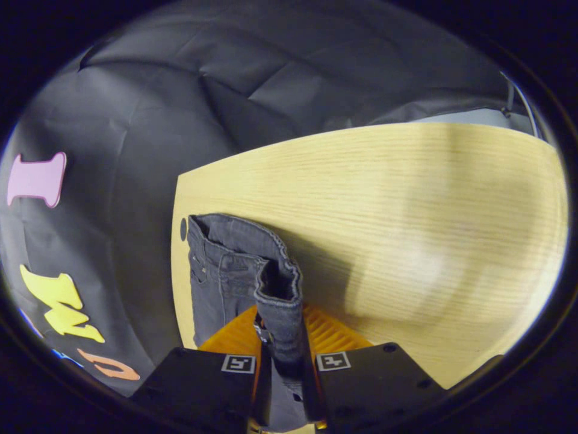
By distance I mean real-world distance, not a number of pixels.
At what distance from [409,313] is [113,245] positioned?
2.032 ft

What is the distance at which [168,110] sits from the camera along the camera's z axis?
433 millimetres

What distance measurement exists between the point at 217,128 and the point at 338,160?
579 mm

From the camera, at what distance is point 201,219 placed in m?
0.27

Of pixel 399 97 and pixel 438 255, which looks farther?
pixel 399 97

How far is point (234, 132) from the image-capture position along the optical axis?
610 millimetres

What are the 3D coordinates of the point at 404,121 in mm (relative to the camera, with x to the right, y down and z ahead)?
(587, -546, 740)

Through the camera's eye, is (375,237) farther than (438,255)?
Yes

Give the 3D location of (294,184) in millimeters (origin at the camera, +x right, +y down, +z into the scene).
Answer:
(5, -31, 165)

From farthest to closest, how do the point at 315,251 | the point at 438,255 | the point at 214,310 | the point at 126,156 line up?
the point at 126,156 > the point at 214,310 > the point at 315,251 > the point at 438,255

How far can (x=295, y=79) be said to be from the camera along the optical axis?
0.55m

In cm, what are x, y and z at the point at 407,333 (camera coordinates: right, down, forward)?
(7.5, 8.1, 8.3)

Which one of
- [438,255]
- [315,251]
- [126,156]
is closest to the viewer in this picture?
[438,255]

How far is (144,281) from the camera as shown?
428 mm

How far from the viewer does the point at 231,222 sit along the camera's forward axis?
194mm

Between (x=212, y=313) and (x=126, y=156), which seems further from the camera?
(x=126, y=156)

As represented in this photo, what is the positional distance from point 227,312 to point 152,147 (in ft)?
1.80

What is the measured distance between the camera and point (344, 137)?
0.13 m

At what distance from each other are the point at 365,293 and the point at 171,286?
0.60 m

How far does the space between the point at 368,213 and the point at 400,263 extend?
0.134 feet

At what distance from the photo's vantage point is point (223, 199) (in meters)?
0.26

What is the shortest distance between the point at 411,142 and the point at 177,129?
61.9cm

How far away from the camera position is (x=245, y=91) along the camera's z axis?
1.893 feet
